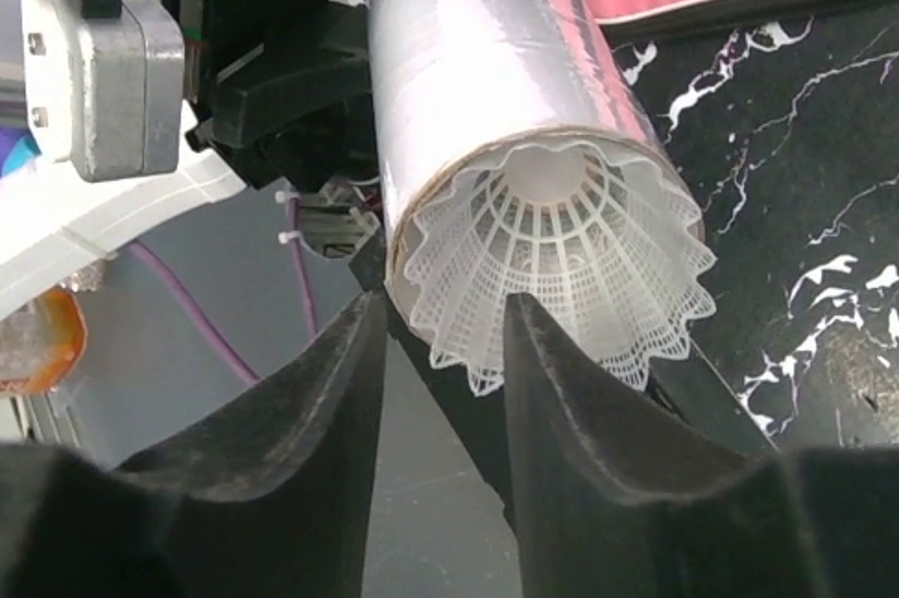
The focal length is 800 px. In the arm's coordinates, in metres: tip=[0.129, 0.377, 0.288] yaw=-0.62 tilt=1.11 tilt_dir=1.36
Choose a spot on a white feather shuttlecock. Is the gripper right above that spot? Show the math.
White feather shuttlecock: at (562, 220)
Going straight down, the gripper lands at: (574, 307)
Error right in the image ≈ -0.007 m
Error up in the image ≈ 0.021 m
Image right, in the arm's axes = (cos(yaw), sin(yaw)) = (cos(-0.62), sin(-0.62)) = (0.814, -0.581)
Image up, in the arm's axes = (-sin(yaw), cos(yaw)) = (0.581, 0.814)
Move = error right · image right + error up · image up = -0.007 · (0.814, -0.581) + 0.021 · (0.581, 0.814) = (0.007, 0.021) m
Goal = tip + move = (0.129, 0.377) + (0.007, 0.021) = (0.136, 0.398) m
Length of the move = √(0.007² + 0.021²) = 0.022 m
Lined up (within 0.02 m)? 0.022 ≥ 0.02, so no
